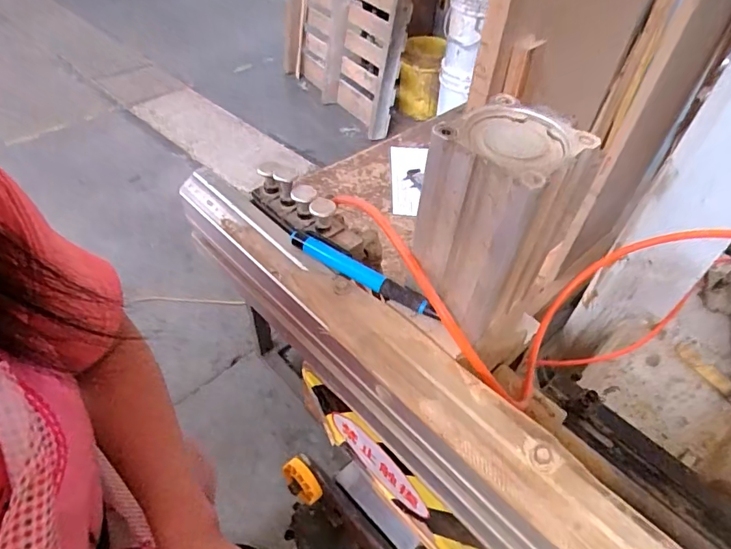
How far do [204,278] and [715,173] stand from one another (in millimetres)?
1537

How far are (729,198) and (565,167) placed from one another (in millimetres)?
533

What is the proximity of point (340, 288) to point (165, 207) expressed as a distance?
1.679m

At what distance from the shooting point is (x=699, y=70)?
0.848m

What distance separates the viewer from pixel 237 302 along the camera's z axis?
5.366 feet

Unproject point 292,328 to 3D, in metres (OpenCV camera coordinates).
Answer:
(-0.056, 0.041, 0.363)

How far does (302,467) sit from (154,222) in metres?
1.555

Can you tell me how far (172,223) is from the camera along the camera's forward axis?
1799 mm

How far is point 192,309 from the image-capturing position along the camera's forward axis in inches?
63.20

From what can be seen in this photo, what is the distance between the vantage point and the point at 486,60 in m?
0.450

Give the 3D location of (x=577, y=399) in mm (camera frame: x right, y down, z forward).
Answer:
(221, 130, 495)

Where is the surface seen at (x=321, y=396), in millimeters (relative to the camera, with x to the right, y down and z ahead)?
(-36, 99, 385)

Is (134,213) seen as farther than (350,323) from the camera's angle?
Yes

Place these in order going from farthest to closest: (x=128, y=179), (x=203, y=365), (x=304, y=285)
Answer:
(x=128, y=179)
(x=203, y=365)
(x=304, y=285)

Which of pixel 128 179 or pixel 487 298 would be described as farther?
pixel 128 179

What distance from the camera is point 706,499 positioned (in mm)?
438

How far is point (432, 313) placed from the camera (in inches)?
12.12

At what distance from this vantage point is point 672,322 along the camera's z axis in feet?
2.482

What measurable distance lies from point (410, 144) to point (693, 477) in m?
1.091

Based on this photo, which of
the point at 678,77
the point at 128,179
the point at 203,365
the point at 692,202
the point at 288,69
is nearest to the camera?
the point at 692,202

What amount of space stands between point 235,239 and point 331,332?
0.370 feet

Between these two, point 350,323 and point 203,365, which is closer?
point 350,323

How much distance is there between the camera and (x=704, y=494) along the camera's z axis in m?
0.441
